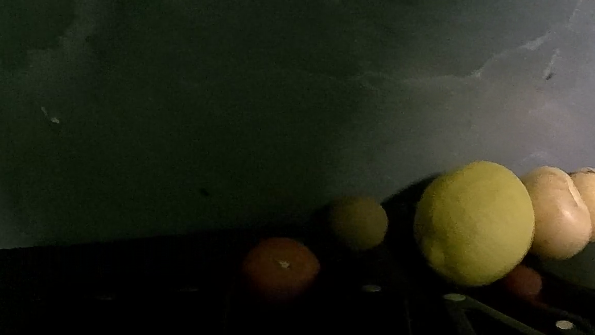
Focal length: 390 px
- Answer with the object that is smaller in real life, the lemon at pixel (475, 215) or the orange fruit at pixel (280, 266).
- the orange fruit
- Vertical direction only, in the image: which way is the orange fruit at pixel (280, 266) from the lemon, up or down?
- down
- In this wrist-camera shot, is the lemon to the right or the left of the smaller dull yellow fruit at pixel (357, 221)?
- right
- Taking the orange fruit at pixel (280, 266) as the fixed target, in which direction, right or left, must the lemon travel within the frame?
- left
- If the gripper fingers can only open to 0.06 m, is the smaller dull yellow fruit at pixel (357, 221) narrow enough to fit between them?
- yes
